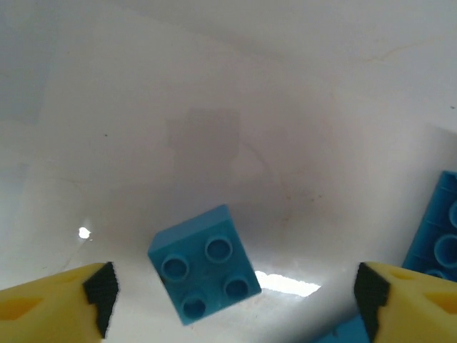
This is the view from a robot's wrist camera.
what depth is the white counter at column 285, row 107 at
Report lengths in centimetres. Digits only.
11.3

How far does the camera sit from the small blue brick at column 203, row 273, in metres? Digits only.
0.098

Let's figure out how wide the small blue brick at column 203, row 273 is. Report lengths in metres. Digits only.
0.031

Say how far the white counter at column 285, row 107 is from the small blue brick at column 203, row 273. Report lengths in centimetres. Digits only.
7.1

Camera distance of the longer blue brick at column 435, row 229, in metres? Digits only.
0.118

